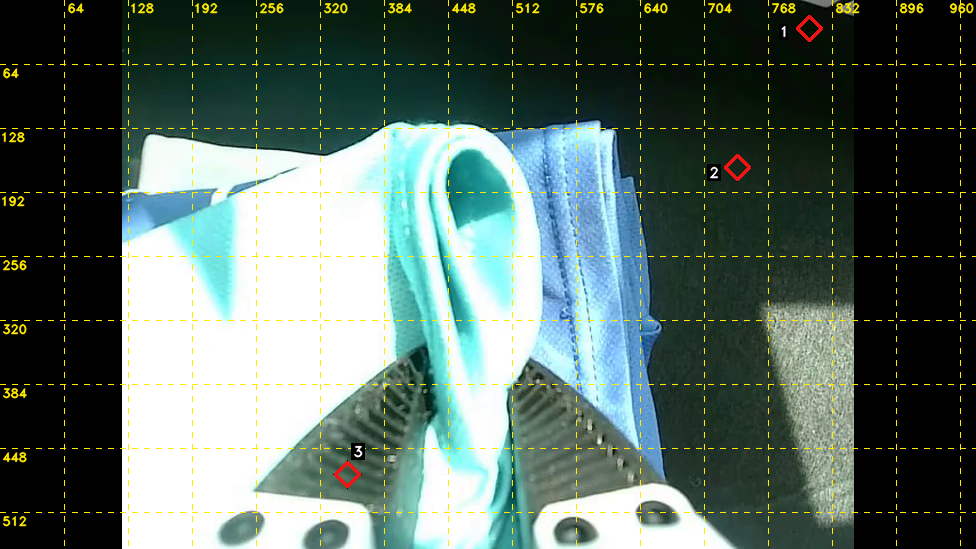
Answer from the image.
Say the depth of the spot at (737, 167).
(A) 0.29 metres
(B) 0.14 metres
(A)
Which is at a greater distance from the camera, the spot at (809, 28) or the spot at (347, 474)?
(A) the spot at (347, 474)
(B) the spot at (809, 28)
(B)
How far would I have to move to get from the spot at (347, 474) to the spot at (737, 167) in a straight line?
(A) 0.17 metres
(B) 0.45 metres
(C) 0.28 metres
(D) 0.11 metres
(C)
